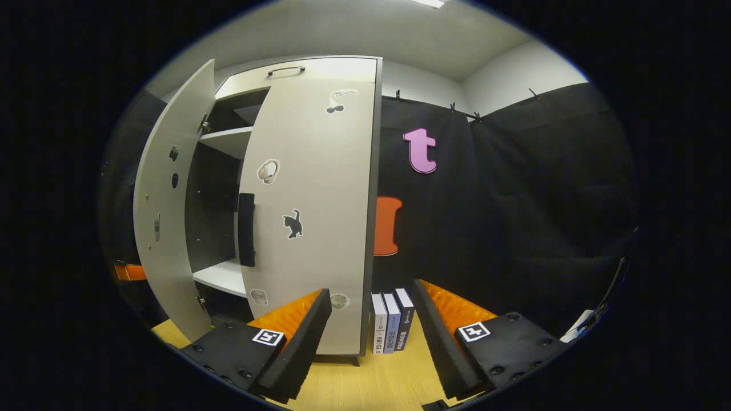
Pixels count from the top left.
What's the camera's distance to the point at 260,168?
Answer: 292 mm
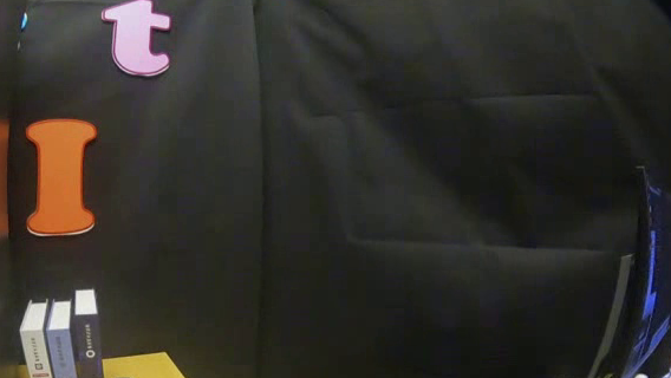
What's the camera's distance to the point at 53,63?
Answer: 658 mm
